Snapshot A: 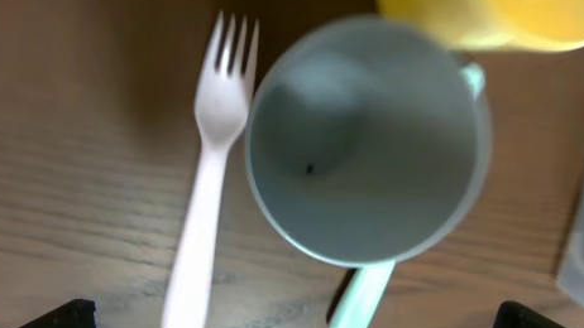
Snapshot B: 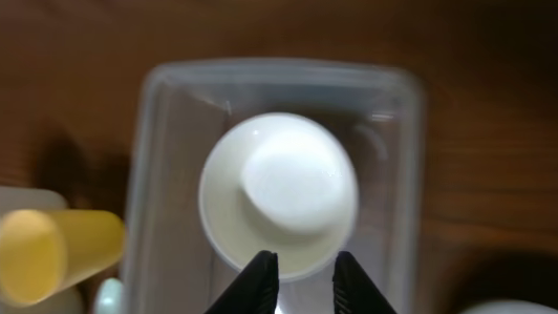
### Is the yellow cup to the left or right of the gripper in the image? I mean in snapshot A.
Right.

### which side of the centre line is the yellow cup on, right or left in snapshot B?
Left.

